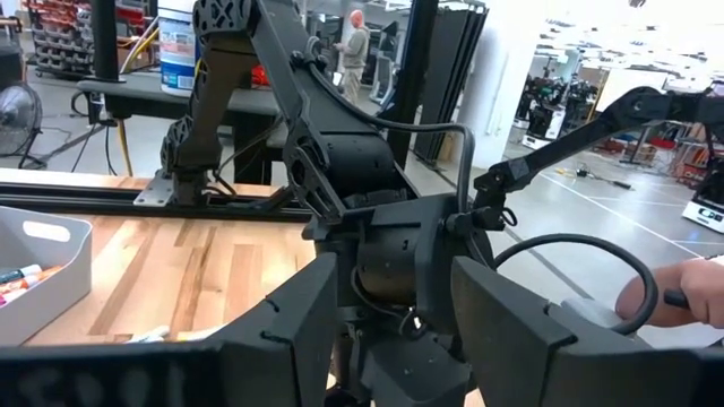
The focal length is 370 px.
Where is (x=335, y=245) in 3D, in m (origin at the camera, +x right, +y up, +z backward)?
(-0.019, -0.025, -0.232)

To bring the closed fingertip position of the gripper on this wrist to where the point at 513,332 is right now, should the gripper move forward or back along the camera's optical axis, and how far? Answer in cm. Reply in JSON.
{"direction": "back", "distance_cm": 3.8}

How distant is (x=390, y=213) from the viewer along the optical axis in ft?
0.716

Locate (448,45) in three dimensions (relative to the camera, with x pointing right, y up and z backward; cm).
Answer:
(80.9, 157.0, -354.6)

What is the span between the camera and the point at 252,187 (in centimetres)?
82.1

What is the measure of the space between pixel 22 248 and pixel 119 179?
32.1 centimetres

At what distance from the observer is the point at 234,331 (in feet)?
0.204

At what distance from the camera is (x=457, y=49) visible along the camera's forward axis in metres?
3.472

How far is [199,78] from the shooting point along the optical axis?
455 millimetres

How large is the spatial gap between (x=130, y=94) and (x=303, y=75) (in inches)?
32.58

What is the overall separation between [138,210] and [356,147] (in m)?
0.549

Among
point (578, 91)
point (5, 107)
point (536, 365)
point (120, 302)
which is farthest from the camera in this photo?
point (578, 91)

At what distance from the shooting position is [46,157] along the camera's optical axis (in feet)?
9.061

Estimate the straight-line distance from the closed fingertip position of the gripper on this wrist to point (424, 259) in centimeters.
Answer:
8.2

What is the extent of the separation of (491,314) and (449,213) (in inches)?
4.81

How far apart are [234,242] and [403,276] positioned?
483 mm

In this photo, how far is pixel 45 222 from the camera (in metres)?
0.454

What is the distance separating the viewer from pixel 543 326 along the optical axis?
66 millimetres

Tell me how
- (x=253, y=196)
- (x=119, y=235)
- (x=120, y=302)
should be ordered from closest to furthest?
1. (x=120, y=302)
2. (x=119, y=235)
3. (x=253, y=196)

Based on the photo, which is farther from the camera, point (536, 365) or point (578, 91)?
point (578, 91)

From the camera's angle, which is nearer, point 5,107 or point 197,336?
point 197,336

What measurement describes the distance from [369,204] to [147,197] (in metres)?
0.578

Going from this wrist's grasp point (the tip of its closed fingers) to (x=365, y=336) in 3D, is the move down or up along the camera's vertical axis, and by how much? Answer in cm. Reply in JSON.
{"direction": "down", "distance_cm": 6.3}

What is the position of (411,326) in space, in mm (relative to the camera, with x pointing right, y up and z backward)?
(27, -71, -219)

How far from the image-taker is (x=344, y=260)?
0.232 metres

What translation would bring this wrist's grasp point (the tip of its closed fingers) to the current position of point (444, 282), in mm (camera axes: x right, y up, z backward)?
(30, -20, -79)

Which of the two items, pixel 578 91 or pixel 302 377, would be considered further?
pixel 578 91
